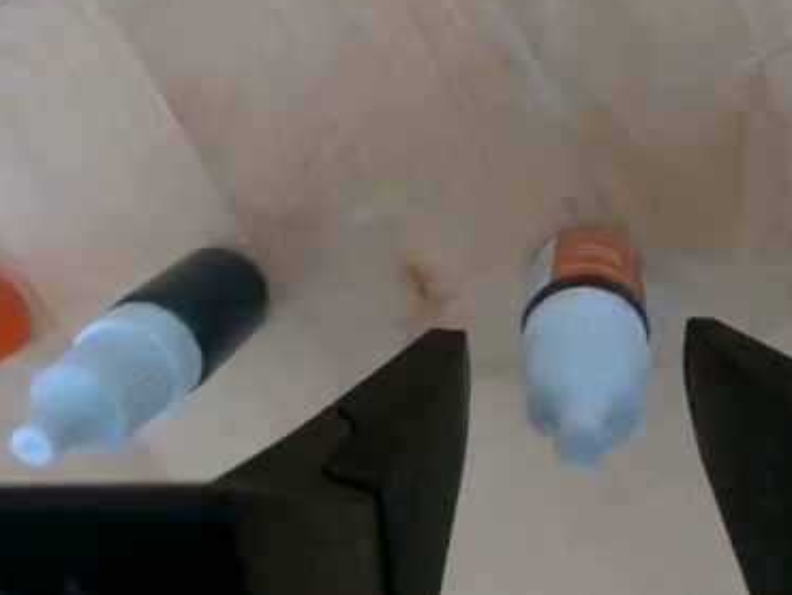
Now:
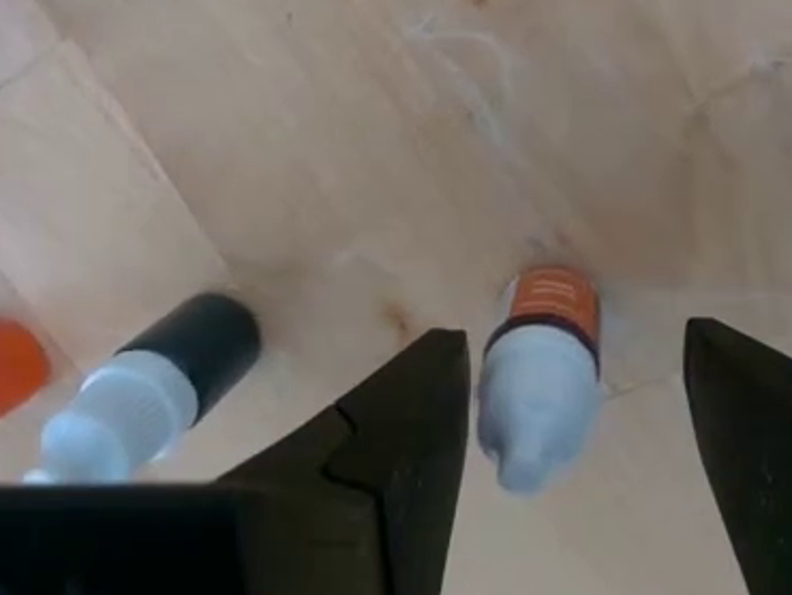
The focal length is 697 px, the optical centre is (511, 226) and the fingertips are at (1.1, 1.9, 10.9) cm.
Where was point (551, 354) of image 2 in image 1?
[600, 318]
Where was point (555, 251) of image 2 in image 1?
[594, 213]
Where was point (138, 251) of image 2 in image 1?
[137, 196]
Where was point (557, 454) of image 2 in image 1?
[618, 421]
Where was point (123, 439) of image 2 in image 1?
[121, 397]
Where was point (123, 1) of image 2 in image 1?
out of view
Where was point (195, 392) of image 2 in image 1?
[200, 352]
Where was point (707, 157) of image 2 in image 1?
[762, 118]
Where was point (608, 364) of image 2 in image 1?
[655, 333]
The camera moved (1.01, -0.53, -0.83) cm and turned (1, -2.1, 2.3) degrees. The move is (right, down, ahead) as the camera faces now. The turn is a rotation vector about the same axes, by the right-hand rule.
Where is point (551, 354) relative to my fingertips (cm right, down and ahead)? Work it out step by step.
In image 1: (600, 318)
Lens distortion: small
Without the rotation = (600, 318) rotated by (-1, 2.1, -2.3) degrees = (630, 327)
Shift in x = 630 - 551 = 79 px
Pixels from centre = 630 - 511 = 119 px
Depth = (focal length × move right - pixels from centre × move ahead) / shift = (697 × 1.01 - 119 × (-0.83)) / 79 = (703.97 - (-98.77)) / 79 = 802.74 / 79 = 10.2 cm
Right of the camera = (x - centre x) × depth / focal length = (551 - 511) × 10.2 / 697 = 0.6 cm
Down from the camera = (y - centre y) × depth / focal length = (354 - 226) × 10.2 / 697 = 1.9 cm
From the fingertips = (right, down, depth) - fingertips = (0.6, 1.9, 10.2) - (1.1, 1.9, 10.9) = (-0.5, 0.0, -0.7) cm
Between the fingers? yes
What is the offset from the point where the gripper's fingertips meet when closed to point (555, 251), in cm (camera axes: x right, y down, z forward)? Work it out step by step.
In image 1: (594, 213)
Lens distortion: small
Without the rotation = (594, 213) rotated by (-1, 2.1, -2.3) degrees = (620, 221)
Shift in x = 620 - 555 = 65 px
Pixels from centre = 620 - 511 = 109 px
Depth = (focal length × move right - pixels from centre × move ahead) / shift = (697 × 1.01 - 109 × (-0.83)) / 65 = (703.97 - (-90.47)) / 65 = 794.44 / 65 = 12.2 cm
Right of the camera = (x - centre x) × depth / focal length = (555 - 511) × 12.2 / 697 = 0.8 cm
Down from the camera = (y - centre y) × depth / focal length = (251 - 226) × 12.2 / 697 = 0.4 cm
From the fingertips = (right, down, depth) - fingertips = (0.8, 0.4, 12.2) - (1.1, 1.9, 10.9) = (-0.3, -1.5, 1.3) cm
Between the fingers? no
